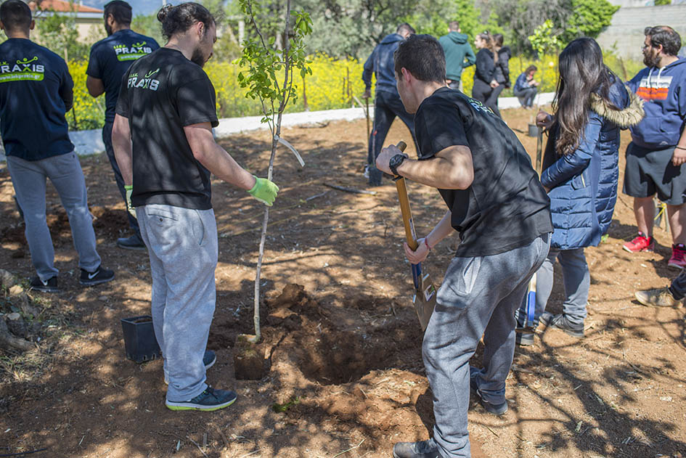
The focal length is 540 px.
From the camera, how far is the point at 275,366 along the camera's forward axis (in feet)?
10.2

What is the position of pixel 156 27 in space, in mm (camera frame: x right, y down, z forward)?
(-11249, -12168, 32781)

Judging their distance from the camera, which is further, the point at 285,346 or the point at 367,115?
the point at 367,115

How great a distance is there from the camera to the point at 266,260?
4.64 meters

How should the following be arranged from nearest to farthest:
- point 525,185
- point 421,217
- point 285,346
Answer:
point 525,185 → point 285,346 → point 421,217

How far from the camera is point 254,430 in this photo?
2.62m

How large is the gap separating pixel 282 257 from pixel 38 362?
206 centimetres

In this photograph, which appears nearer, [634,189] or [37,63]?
[37,63]

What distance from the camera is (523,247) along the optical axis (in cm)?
212

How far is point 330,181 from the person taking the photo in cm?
695

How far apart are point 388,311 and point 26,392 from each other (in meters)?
2.21

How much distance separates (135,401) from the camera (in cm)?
283

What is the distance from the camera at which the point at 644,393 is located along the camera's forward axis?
289 cm

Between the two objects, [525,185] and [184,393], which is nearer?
[525,185]

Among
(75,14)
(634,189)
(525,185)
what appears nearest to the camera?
(525,185)

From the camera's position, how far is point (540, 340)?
345cm

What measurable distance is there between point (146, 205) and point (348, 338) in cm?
156

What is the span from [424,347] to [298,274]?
2.23m

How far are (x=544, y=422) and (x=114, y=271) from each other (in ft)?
11.0

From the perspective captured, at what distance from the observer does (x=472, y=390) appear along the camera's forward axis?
2.86 meters

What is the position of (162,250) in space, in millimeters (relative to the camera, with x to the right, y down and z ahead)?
(-823, 96, 2477)

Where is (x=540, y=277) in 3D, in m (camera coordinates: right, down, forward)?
(1.22, 0.30, 3.36)

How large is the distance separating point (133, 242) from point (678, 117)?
4.61 m
